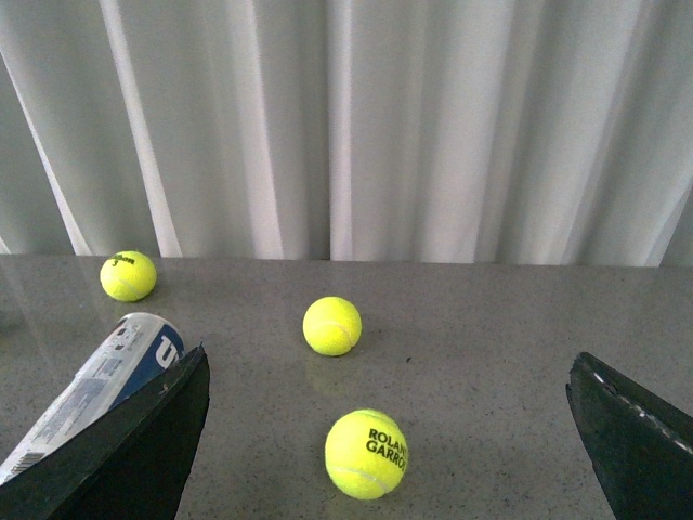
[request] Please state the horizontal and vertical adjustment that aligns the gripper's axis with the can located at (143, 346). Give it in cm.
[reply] 20.2 centimetres left, 20.0 centimetres down
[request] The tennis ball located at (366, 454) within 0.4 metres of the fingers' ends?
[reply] yep
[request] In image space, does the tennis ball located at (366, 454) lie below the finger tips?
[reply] yep
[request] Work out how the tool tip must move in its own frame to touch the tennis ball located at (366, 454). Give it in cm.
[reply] 0.6 centimetres right, 22.0 centimetres down, 13.6 centimetres forward
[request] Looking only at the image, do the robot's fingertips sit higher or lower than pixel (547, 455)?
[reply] higher
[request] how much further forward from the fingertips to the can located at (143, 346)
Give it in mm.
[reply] 237 millimetres
